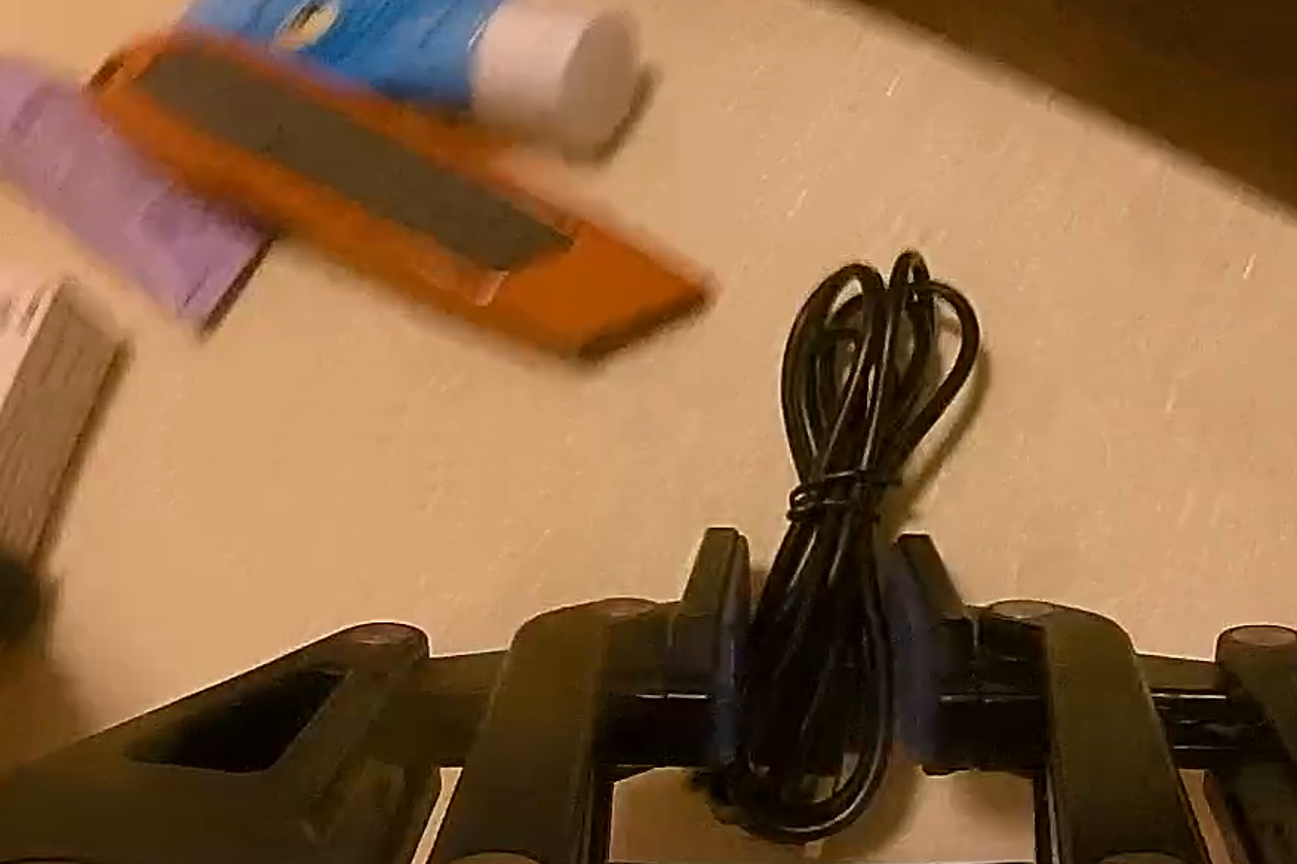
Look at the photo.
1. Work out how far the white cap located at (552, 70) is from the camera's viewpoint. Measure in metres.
Maybe 0.201 m.
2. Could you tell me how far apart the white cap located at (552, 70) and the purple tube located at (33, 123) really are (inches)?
I'd say 5.4 in.
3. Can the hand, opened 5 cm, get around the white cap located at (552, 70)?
Yes
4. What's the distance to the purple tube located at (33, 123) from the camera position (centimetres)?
It's about 21.3 cm away.
